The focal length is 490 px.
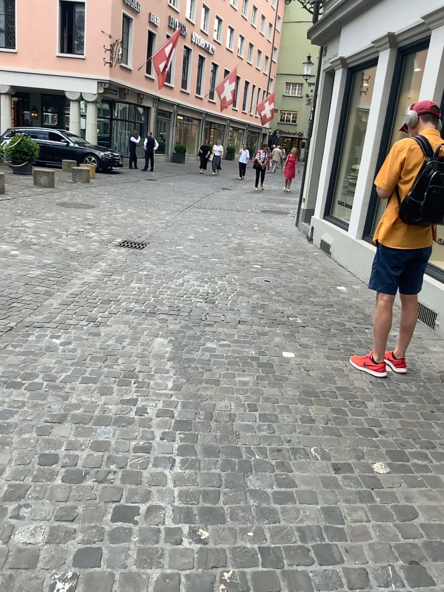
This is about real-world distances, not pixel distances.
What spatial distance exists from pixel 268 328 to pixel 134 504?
2.19 metres

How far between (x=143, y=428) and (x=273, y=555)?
0.94 m

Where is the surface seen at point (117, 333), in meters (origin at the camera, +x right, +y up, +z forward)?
(-0.75, -0.32, 3.60)

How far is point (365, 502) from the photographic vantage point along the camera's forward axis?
2.02 metres

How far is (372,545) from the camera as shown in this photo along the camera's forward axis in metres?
1.79

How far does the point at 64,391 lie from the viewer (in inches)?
106

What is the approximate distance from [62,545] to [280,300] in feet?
10.6

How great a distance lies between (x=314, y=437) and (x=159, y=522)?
94 cm

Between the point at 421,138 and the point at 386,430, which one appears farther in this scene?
the point at 421,138

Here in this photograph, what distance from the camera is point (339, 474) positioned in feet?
7.15

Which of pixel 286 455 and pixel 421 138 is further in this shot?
pixel 421 138

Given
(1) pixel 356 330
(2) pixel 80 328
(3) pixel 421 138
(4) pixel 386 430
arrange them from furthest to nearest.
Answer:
(1) pixel 356 330 > (2) pixel 80 328 > (3) pixel 421 138 > (4) pixel 386 430

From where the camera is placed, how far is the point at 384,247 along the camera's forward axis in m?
3.08

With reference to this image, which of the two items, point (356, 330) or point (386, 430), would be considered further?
point (356, 330)

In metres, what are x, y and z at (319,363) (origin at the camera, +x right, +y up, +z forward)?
(0.66, -0.50, 3.33)

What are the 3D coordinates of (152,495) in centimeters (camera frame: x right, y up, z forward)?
(-27, -82, 197)

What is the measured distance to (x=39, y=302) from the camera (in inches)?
161

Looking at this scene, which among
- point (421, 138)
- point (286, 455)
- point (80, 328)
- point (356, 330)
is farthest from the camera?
point (356, 330)

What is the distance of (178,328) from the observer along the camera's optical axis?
379 cm

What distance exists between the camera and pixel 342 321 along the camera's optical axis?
421cm

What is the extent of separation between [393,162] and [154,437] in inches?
81.2

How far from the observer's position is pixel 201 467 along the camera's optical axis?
2162 mm

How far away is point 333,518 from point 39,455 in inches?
49.3
